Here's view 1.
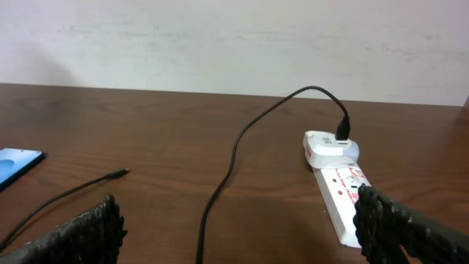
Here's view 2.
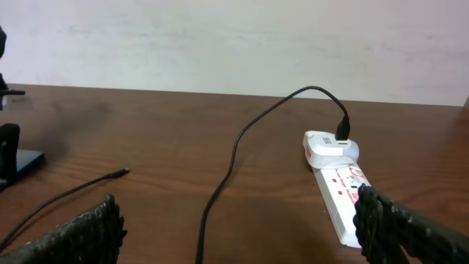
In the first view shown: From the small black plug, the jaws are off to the left as seen in the photo.
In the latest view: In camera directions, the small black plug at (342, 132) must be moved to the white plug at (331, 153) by 0.02 m left, 0.03 m down and 0.01 m back.
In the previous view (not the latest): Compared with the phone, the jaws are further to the right in the image.
